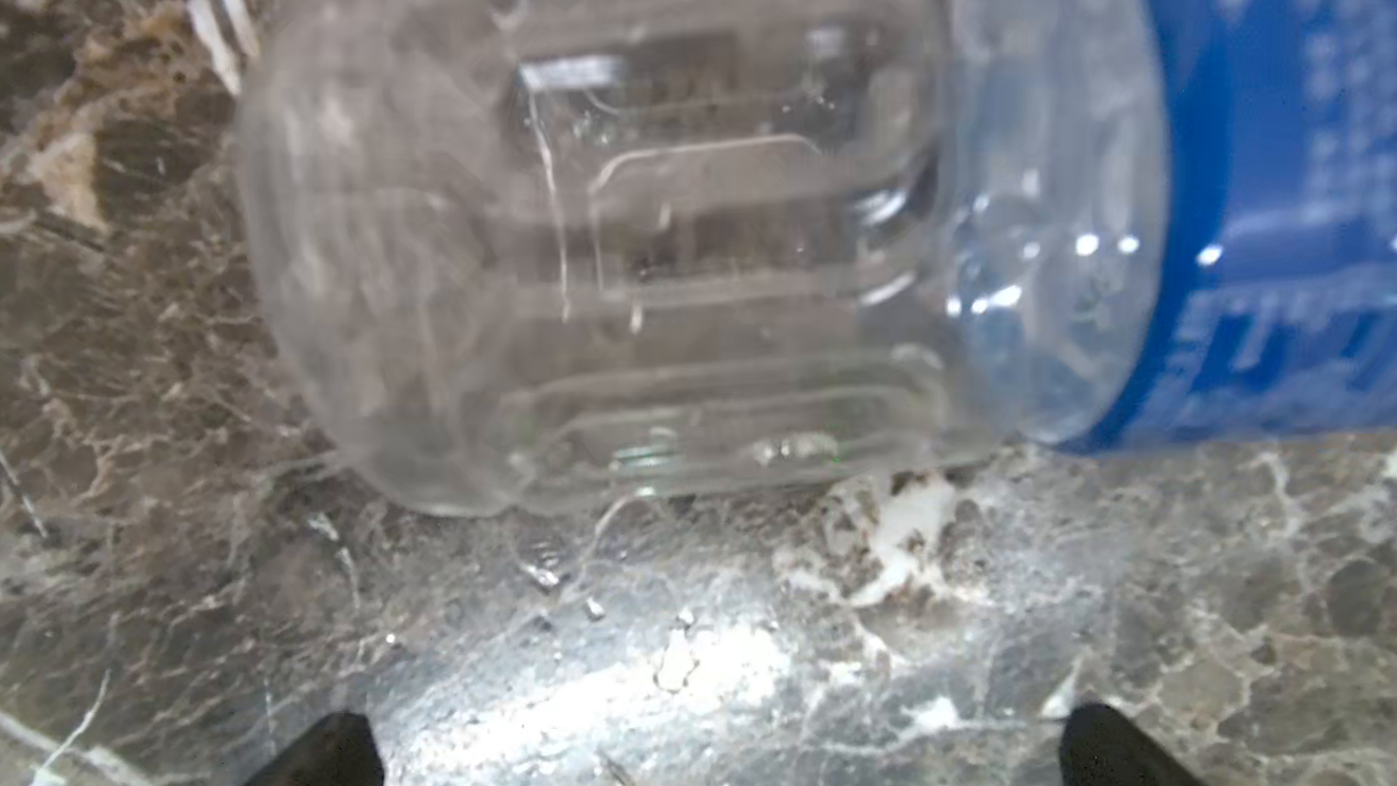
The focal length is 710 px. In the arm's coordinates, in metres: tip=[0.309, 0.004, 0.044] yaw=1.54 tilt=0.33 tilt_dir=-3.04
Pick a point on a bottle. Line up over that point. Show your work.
Bottle: pixel (1208, 114)
Going straight down, the gripper lands at: (719, 615)
Gap right in the image ~ 0.039 m
Gap up in the image ~ 0.072 m
Image right, in the arm's axes = (cos(yaw), sin(yaw)) = (cos(1.54), sin(1.54)) = (0.031, 1.000)
Image up, in the arm's axes = (-sin(yaw), cos(yaw)) = (-1.000, 0.031)
Move = gap right * image right + gap up * image up = 0.039 * (0.031, 1.000) + 0.072 * (-1.000, 0.031) = (-0.071, 0.041) m
Target = tip + move = (0.309, 0.004) + (-0.071, 0.041) = (0.238, 0.045) m
Distance to move = sqrt((-0.071)**2 + 0.041**2) = 0.082 m
Lined up before moving (within 0.02 m)? 0.082 >= 0.02, so no
